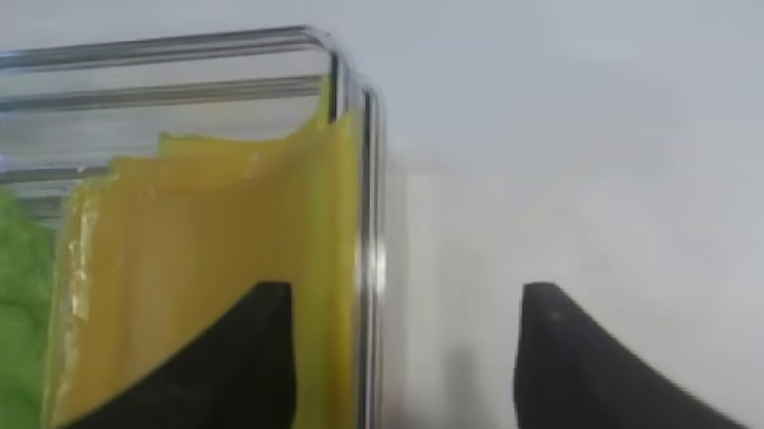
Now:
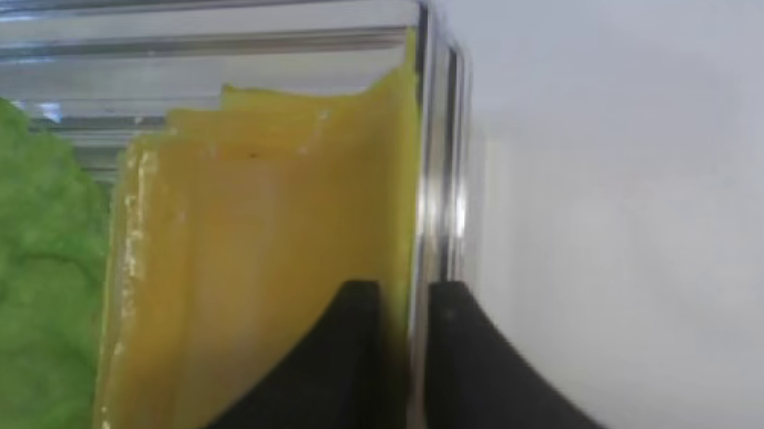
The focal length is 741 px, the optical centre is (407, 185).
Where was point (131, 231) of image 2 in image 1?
[75, 273]
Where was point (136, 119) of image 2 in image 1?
[79, 169]
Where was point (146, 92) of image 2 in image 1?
[88, 141]
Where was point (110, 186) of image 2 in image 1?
[54, 232]
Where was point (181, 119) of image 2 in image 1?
[121, 165]
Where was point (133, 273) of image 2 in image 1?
[75, 312]
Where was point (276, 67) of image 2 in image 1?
[211, 115]
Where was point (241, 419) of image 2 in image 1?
on the gripper
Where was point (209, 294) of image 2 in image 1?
[148, 327]
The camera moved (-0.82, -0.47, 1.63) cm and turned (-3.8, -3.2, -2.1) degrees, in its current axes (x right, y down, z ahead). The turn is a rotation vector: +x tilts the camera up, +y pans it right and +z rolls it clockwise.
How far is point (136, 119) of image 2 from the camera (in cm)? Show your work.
Same point in image 1: (79, 169)
Lens distortion: small
With the camera's turn undone = (79, 169) rotated by (3.8, 3.2, 2.1) degrees = (128, 110)
Shift in y = 110 − 119 = -9 px, too small to triangulate
Estimated depth ≈ 20.3 cm
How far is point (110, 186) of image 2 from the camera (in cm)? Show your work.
Same point in image 1: (54, 232)
Lens distortion: small
With the camera's turn undone = (54, 232) rotated by (3.8, 3.2, 2.1) degrees = (103, 170)
Shift in y = 170 − 186 = -16 px
Pixels from centre = 170 − 185 = -15 px
Depth = (focal length × move down − pixels from centre × move ahead) ÷ shift = (741 × (-0.47) − (-15) × 1.63) ÷ (-16) = (-348.27 − (-24.45)) ÷ (-16) = -323.82 ÷ (-16) = 20.2 cm
